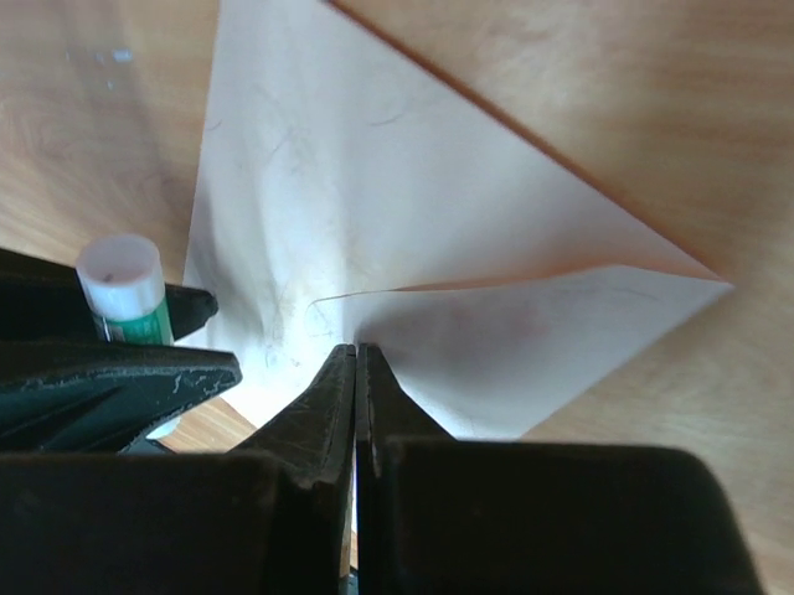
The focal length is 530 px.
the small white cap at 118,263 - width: 0.019m
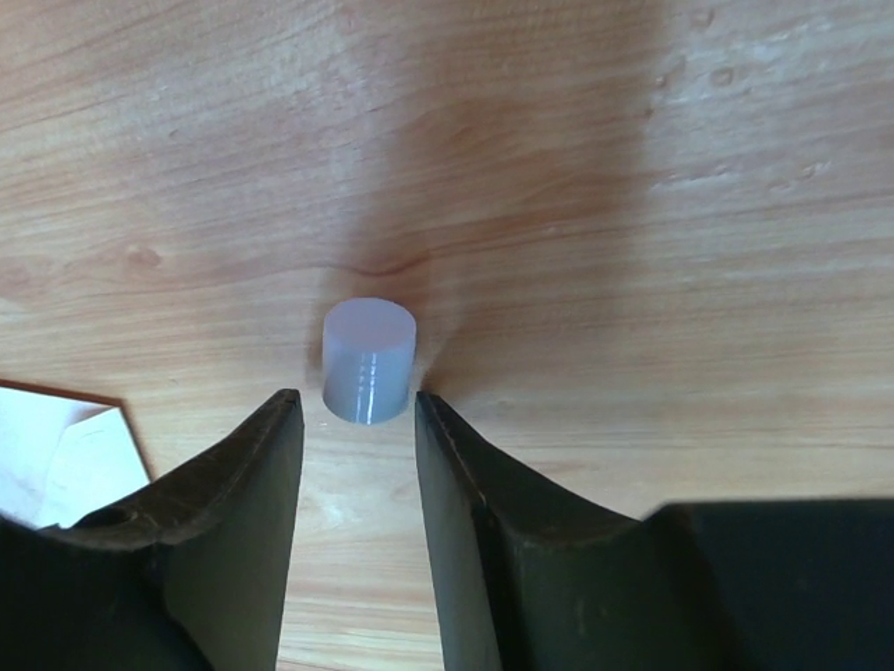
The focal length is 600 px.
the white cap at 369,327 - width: 0.021m
